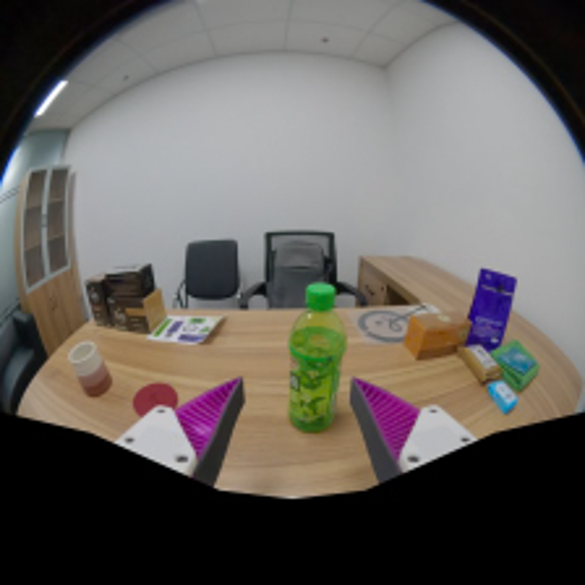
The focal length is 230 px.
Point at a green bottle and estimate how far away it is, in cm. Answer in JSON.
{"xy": [314, 369], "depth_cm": 22.2}
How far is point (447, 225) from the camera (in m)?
1.015
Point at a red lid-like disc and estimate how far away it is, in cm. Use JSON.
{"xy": [158, 395], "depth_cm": 30.2}
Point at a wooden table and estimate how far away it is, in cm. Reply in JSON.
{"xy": [262, 353], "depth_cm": 44.4}
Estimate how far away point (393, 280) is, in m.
0.901
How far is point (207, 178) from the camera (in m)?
1.444
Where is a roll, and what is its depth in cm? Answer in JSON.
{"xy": [429, 332], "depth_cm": 38.0}
